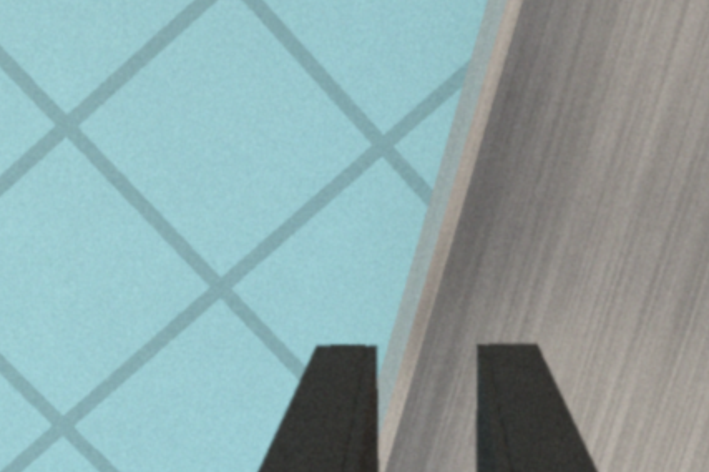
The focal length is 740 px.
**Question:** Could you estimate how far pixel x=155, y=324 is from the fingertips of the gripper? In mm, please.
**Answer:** 92 mm

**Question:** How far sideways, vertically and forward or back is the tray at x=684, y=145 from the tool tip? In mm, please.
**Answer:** 60 mm to the right, 33 mm up and 64 mm forward

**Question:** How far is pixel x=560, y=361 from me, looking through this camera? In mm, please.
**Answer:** 179 mm

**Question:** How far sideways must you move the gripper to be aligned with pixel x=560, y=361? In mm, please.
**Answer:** 32 mm to the right

